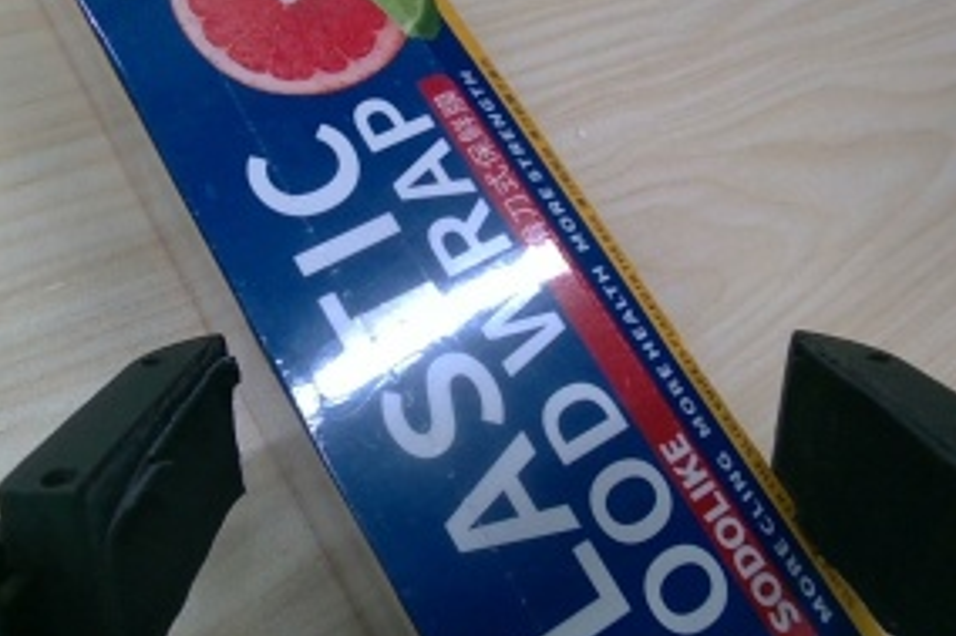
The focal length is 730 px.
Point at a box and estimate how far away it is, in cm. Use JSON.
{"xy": [550, 476], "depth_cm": 8.4}
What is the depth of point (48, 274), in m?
0.13
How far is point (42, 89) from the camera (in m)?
0.14
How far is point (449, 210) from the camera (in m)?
0.09
